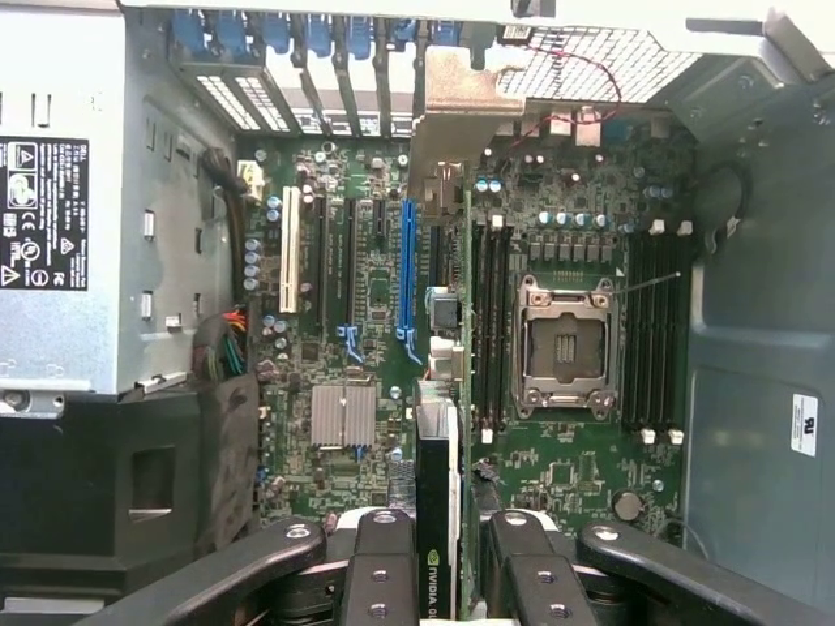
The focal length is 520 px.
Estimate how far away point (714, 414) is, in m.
0.343
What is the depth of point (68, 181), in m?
0.216
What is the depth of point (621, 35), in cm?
24.5
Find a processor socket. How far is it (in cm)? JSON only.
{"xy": [564, 329], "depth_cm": 36.8}
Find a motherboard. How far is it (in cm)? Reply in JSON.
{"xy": [552, 283], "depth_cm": 36.9}
